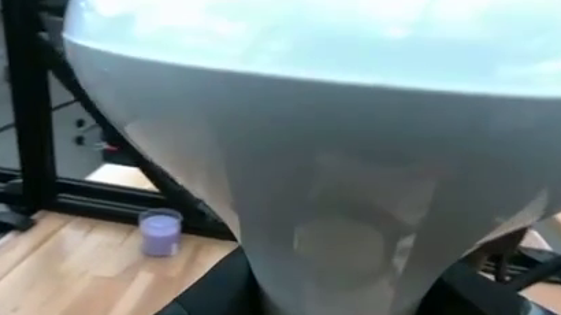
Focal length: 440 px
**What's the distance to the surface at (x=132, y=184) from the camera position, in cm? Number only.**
72.2

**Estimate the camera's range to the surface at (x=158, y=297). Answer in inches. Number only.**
19.0

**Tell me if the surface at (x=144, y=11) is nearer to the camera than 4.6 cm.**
No

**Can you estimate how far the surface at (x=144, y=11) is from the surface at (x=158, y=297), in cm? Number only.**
47.2

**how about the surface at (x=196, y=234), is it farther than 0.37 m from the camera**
Yes

